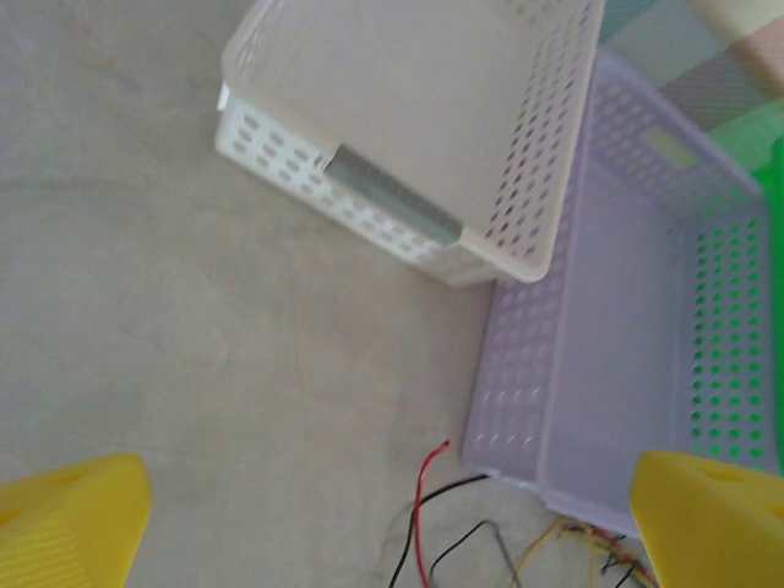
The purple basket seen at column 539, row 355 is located 22cm from the end effector's fingertips.
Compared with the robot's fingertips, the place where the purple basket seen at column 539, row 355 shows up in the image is higher.
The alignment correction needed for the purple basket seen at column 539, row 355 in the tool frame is 9cm to the right and 9cm down.
